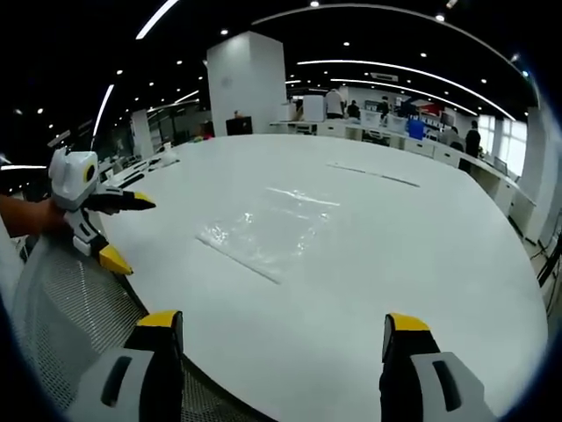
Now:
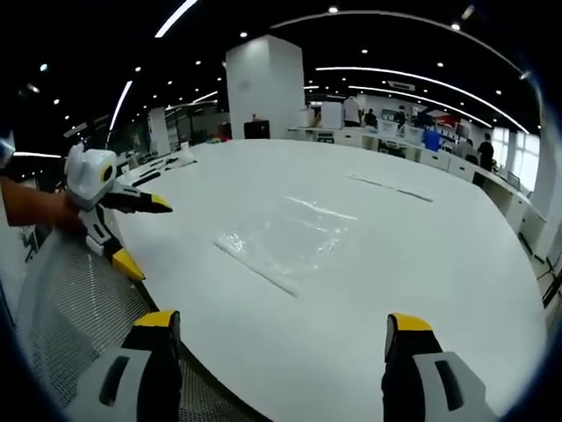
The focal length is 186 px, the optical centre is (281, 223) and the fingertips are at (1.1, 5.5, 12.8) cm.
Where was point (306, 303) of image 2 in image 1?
[291, 291]
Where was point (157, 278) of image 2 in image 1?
[144, 274]
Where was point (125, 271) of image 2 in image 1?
[112, 266]
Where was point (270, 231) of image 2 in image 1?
[252, 222]
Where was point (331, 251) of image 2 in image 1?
[314, 238]
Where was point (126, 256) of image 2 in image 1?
[113, 251]
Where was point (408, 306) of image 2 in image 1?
[398, 292]
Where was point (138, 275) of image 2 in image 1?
[126, 269]
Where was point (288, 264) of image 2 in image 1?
[271, 253]
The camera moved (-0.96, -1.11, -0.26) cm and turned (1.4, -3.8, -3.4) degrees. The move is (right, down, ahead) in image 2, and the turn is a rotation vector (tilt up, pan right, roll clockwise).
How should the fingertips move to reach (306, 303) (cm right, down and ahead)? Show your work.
Same point in image 1: (291, 291)
Lens distortion: small
With the camera's turn undone = (291, 291) rotated by (-1.4, 3.8, 3.4) degrees = (299, 297)
Shift in x = 299 − 306 = -7 px, too small to triangulate
Estimated depth ≈ 20.1 cm
Right of the camera ≈ 3.0 cm
Down from the camera ≈ 9.4 cm
From the fingertips = (right, down, depth) − fingertips = (3.0, 9.4, 20.1) − (1.1, 5.5, 12.8) = (1.9, 3.9, 7.3) cm
If I closed now, would that point be between the fingertips? no
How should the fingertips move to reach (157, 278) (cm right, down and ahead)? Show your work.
Same point in image 1: (144, 274)
Lens distortion: too large to triangulate
Estimated depth ≈ 22.9 cm
Right of the camera ≈ -18.9 cm
Down from the camera ≈ 8.4 cm
From the fingertips = (right, down, depth) − fingertips = (-18.9, 8.4, 22.9) − (1.1, 5.5, 12.8) = (-20.0, 2.9, 10.1) cm
If I closed now, would that point be between the fingertips? no
